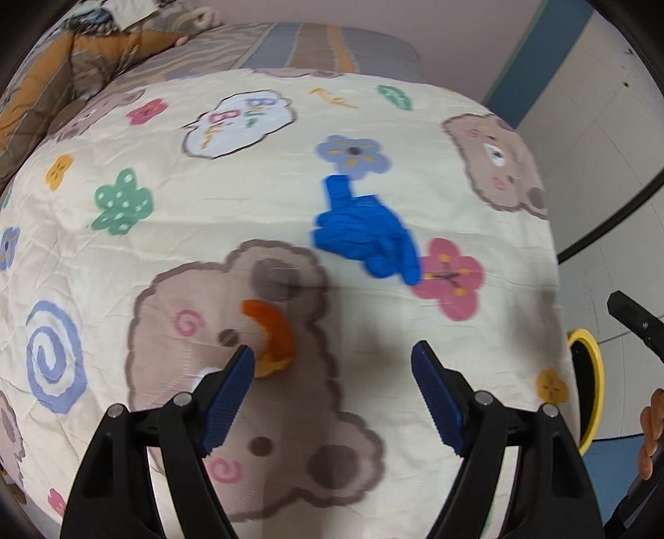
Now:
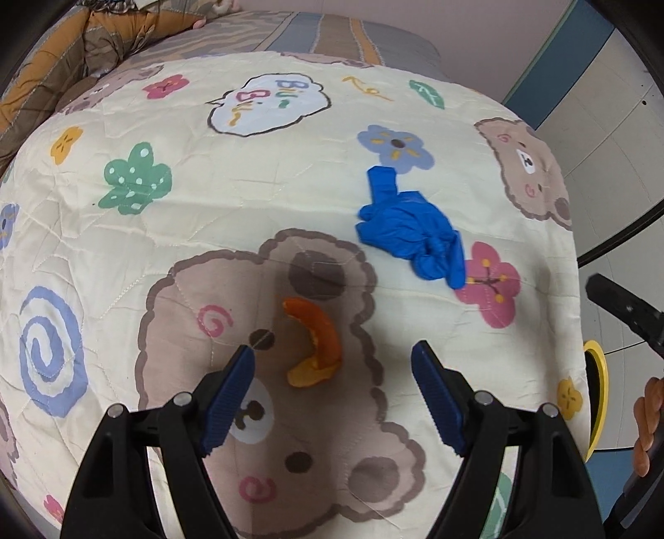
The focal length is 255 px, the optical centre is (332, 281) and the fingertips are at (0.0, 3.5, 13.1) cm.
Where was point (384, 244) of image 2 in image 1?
[336, 248]
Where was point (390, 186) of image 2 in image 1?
[344, 193]
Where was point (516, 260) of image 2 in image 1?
[481, 253]
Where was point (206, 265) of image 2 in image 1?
[181, 275]
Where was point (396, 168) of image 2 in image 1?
[350, 175]
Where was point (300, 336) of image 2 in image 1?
[259, 334]
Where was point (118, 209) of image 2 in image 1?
[108, 230]
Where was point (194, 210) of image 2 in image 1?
[172, 227]
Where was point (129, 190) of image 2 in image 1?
[117, 212]
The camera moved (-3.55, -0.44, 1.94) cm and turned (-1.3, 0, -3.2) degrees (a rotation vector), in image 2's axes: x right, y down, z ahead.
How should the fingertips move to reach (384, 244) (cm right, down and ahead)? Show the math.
Match in image 1: (336, 248)
Lens distortion: small
Without the rotation = (336, 248) rotated by (1.3, 0, 3.2) degrees = (338, 242)
Parallax in x = 338 - 384 = -46 px
Pixels from centre = 338 - 332 = 6 px
Depth = (focal length * move right - pixels from centre * move ahead) / parallax = (255 * (-3.55) - 6 * 1.94) / (-46) = (-905.25 - 11.64) / (-46) = -916.89 / (-46) = 19.9 cm
Right of the camera ≈ 4.2 cm
Down from the camera ≈ -3.0 cm
From the fingertips = (right, down, depth) - fingertips = (4.2, -3.0, 19.9) - (0.0, 3.5, 13.1) = (4.2, -6.5, 6.8) cm
Would the fingertips close on that exact spot? no
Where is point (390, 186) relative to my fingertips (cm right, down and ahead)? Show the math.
Match in image 1: (344, 193)
Lens distortion: small
Without the rotation = (344, 193) rotated by (1.3, 0, 3.2) degrees = (349, 187)
Parallax in x = 349 - 390 = -41 px
Pixels from centre = 349 - 332 = 17 px
Depth = (focal length * move right - pixels from centre * move ahead) / parallax = (255 * (-3.55) - 17 * 1.94) / (-41) = (-905.25 - 32.98) / (-41) = -938.23 / (-41) = 22.9 cm
Right of the camera ≈ 5.5 cm
Down from the camera ≈ -9.2 cm
From the fingertips = (right, down, depth) - fingertips = (5.5, -9.2, 22.9) - (0.0, 3.5, 13.1) = (5.5, -12.7, 9.8) cm
Would the fingertips close on that exact spot? no
